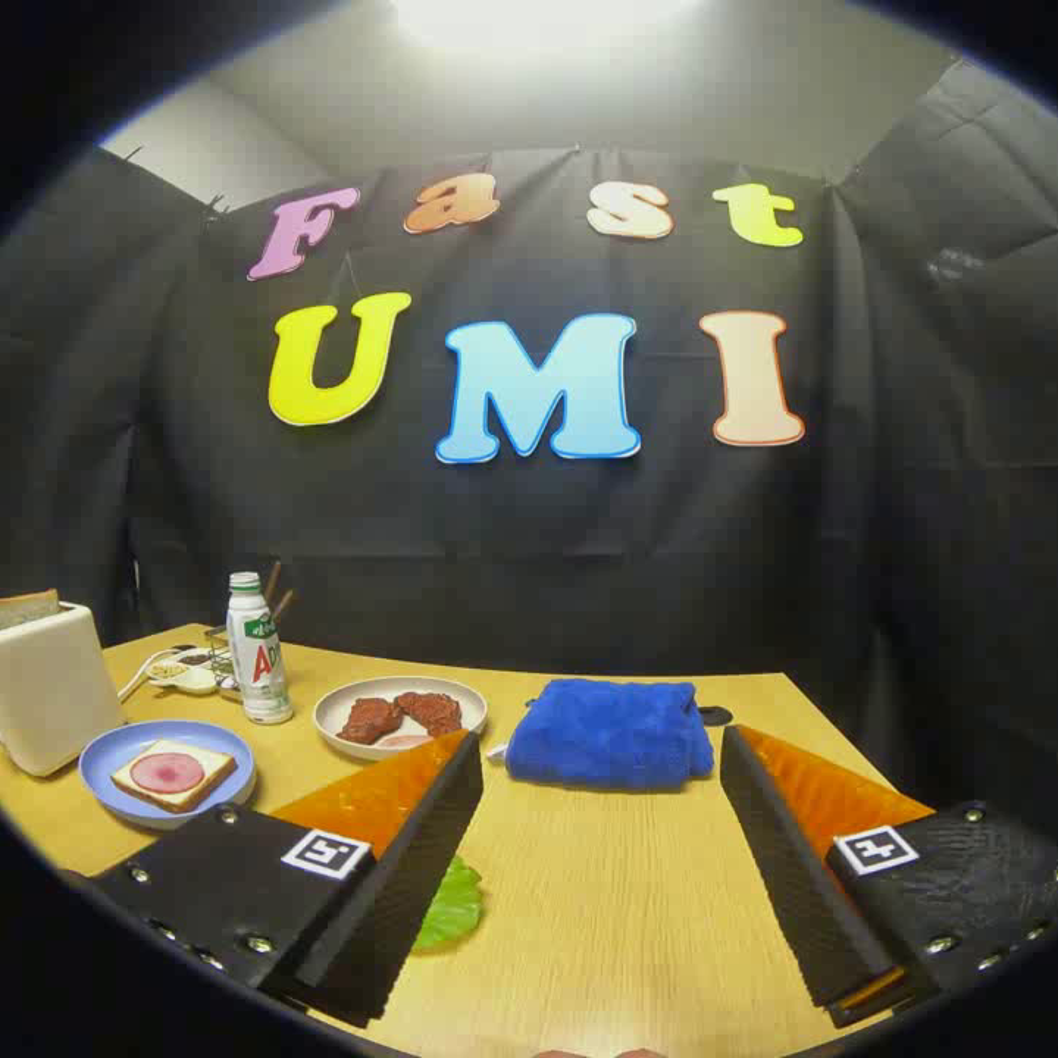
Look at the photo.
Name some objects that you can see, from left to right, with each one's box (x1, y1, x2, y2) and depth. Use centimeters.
1. white bottle: [226, 572, 292, 724], 41.0 cm
2. colorful foam letter: [267, 292, 411, 426], 73.7 cm
3. white plate: [313, 676, 486, 760], 45.8 cm
4. brown meat piece: [338, 698, 404, 745], 43.8 cm
5. brown meat piece: [397, 692, 461, 738], 48.0 cm
6. colorful foam letter: [404, 173, 501, 234], 73.2 cm
7. colorful foam letter: [435, 313, 641, 463], 74.3 cm
8. blue towel: [505, 679, 714, 791], 38.4 cm
9. colorful foam letter: [586, 181, 673, 240], 72.0 cm
10. colorful foam letter: [699, 312, 805, 447], 72.4 cm
11. colorful foam letter: [713, 184, 804, 247], 69.3 cm

